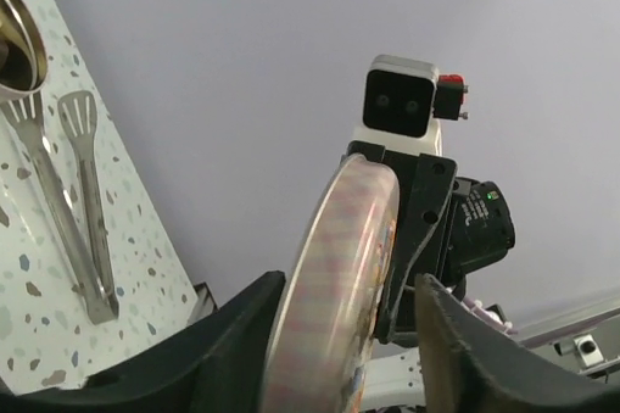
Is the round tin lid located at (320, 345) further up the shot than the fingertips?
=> no
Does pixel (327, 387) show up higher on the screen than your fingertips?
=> no
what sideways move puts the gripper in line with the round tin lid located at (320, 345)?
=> left 3mm
